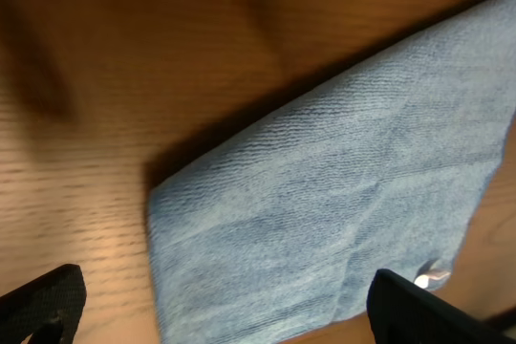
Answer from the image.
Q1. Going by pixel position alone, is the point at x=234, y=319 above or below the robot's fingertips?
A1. below

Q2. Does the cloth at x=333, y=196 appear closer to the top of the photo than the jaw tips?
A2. yes

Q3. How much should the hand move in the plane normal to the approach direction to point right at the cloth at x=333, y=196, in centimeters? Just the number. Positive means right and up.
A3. 7.2, -3.2

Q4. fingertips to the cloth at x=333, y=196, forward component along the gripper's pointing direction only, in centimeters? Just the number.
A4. 10.5

